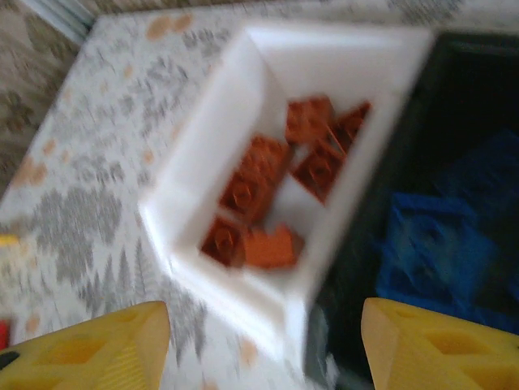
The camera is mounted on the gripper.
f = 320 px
Q1. Distance of the orange-brown lego at 278,249 from the gripper fingertips? A rough figure will do. Use a full sentence.
A1. The orange-brown lego at 278,249 is located 102 millimetres from the end effector's fingertips.

